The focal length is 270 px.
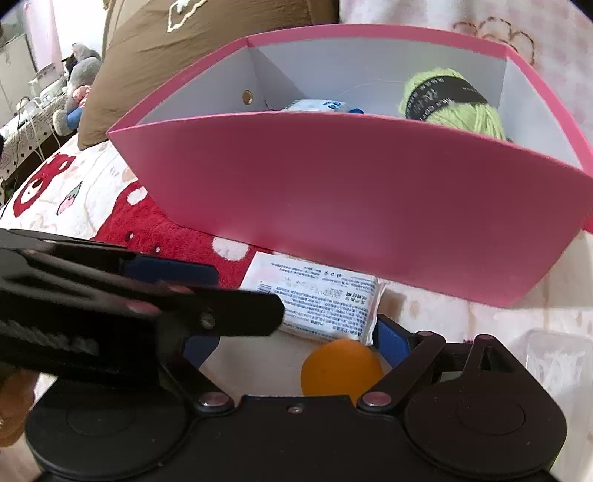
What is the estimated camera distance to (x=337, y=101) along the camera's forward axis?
276 millimetres

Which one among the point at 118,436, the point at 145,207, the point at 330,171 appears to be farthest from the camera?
the point at 145,207

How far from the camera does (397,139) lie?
84 mm

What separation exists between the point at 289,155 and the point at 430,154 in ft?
0.190

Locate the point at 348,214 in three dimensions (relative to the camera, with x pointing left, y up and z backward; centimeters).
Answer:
(-2.6, 2.0, -13.0)

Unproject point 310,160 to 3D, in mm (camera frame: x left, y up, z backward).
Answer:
(-6, 40, -110)

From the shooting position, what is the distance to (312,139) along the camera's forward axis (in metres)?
0.100

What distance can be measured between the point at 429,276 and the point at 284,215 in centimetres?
9.0

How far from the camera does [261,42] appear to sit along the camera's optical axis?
0.239m

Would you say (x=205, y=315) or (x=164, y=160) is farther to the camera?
(x=164, y=160)

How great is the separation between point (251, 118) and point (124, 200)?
0.269 meters

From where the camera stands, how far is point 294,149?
0.353 ft

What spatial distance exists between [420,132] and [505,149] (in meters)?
0.030

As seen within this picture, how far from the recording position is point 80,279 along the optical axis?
0.234 ft

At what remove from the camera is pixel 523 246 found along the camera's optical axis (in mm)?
91

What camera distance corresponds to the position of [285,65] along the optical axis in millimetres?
257

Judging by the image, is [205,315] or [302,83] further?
[302,83]

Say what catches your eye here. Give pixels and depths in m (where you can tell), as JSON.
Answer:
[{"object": "white printed packet", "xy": [318, 296], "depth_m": 0.151}, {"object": "pink box", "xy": [352, 207], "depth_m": 0.124}, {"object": "clear plastic container", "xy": [548, 356]}, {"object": "orange ball", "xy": [341, 366], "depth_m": 0.116}, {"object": "brown pillow", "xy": [185, 48], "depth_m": 0.304}]
